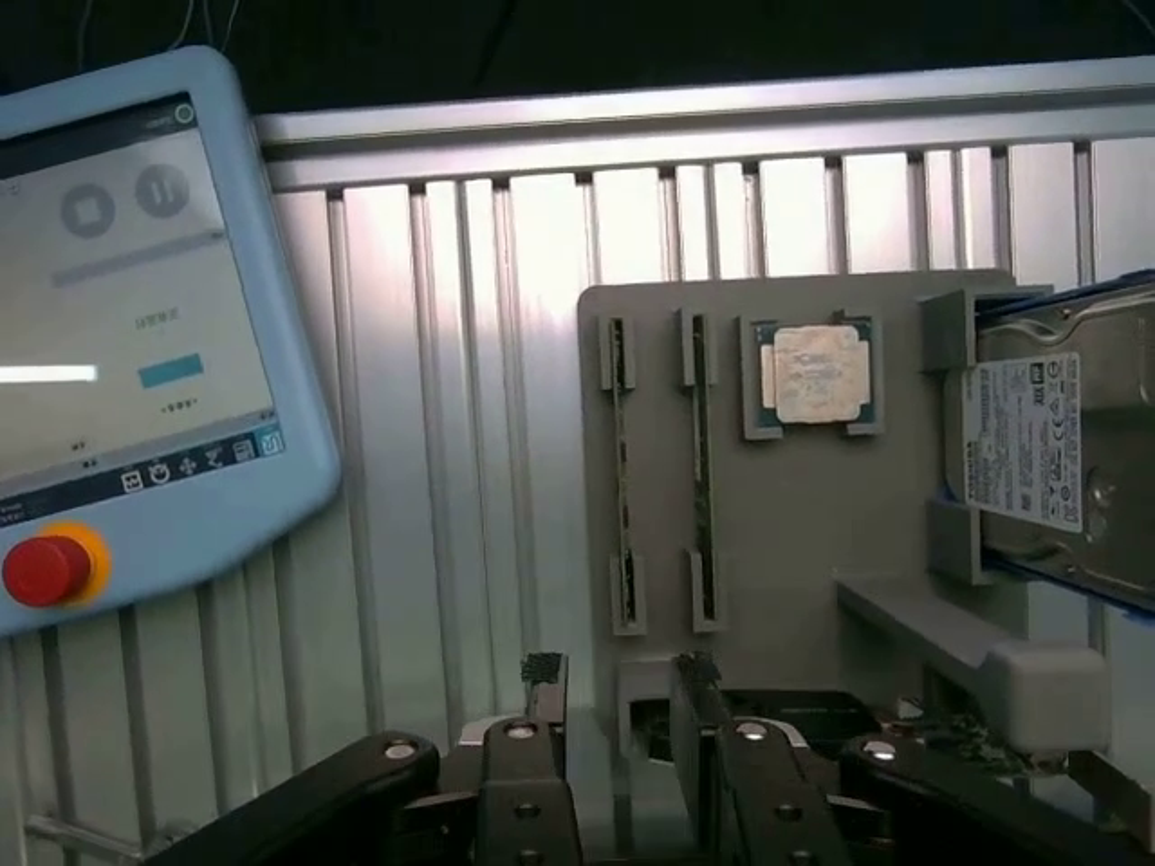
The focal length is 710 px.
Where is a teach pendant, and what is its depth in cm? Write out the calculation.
Pixel: (129, 345)
Endpoints: (51, 84), (180, 585)
Size in the image = √((180 - 51)² + (585 - 84)²) = 517 px
True size ≈ 22.5 cm
Distance = focal length · true size / size in the image = 710 · 22.5 / 517 = 30.9 cm
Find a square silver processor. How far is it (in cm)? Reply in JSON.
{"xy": [816, 376], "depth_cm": 32.0}
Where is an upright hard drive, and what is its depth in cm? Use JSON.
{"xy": [1056, 451], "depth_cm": 25.0}
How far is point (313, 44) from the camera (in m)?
1.126
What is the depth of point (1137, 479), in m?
0.214
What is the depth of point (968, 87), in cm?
33.6
